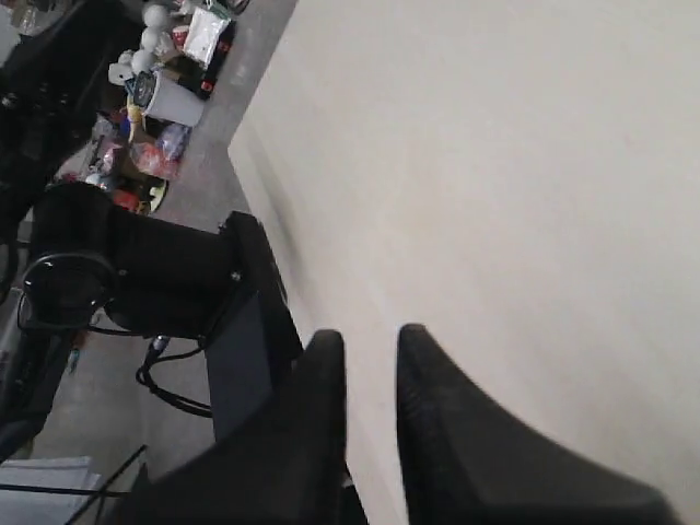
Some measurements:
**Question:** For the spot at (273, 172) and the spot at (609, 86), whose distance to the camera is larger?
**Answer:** spot at (273, 172)

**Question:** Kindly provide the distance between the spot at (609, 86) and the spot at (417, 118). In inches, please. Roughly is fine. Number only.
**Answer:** 5

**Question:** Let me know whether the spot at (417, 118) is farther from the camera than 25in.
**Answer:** no

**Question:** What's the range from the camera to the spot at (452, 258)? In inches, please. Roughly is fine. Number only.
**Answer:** 12

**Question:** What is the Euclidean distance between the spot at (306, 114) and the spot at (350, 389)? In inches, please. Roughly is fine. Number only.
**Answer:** 10

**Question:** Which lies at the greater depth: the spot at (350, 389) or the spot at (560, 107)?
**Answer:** spot at (350, 389)

